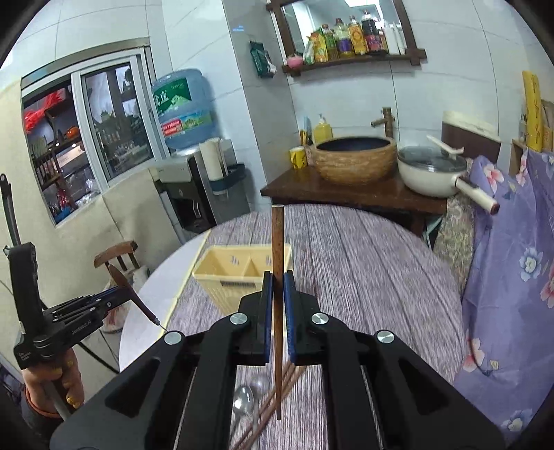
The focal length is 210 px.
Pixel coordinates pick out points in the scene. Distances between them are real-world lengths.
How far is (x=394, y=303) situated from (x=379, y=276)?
0.250 feet

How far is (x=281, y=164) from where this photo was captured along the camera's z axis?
109.2 cm

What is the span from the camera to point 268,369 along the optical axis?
285mm

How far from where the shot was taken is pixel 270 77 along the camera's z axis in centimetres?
87.2

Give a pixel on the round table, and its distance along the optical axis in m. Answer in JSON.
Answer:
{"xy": [364, 270], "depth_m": 0.426}

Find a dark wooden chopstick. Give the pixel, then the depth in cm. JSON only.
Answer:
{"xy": [277, 242], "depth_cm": 11.1}

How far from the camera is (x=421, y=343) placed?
9.70 inches

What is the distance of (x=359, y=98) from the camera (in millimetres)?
894

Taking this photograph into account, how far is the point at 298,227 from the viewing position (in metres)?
0.628

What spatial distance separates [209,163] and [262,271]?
644mm

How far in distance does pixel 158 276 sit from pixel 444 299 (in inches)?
28.27

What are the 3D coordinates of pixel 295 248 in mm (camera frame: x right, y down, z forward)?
(47, 63, 547)

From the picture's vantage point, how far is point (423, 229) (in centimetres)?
67.6

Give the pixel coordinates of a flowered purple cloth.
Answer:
(512, 277)

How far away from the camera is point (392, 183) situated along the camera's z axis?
74.1 cm

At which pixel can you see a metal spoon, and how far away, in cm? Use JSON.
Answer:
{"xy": [242, 402], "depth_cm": 22.9}

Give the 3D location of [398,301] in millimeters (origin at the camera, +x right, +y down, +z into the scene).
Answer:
(226, 145, 333)

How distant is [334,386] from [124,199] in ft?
3.757

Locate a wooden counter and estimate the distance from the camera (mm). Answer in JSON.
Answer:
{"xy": [346, 194], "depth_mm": 748}

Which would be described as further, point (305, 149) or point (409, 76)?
point (305, 149)

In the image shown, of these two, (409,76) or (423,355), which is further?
(409,76)

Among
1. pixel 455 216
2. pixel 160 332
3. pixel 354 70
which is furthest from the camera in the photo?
pixel 354 70
